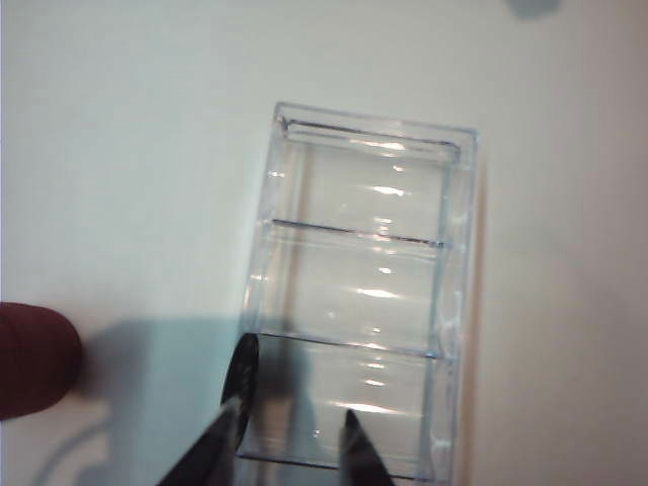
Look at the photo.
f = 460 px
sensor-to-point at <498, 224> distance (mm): 188
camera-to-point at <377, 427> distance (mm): 171
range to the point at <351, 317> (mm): 178
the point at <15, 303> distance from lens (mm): 161
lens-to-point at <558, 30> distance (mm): 205
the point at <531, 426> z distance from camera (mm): 174
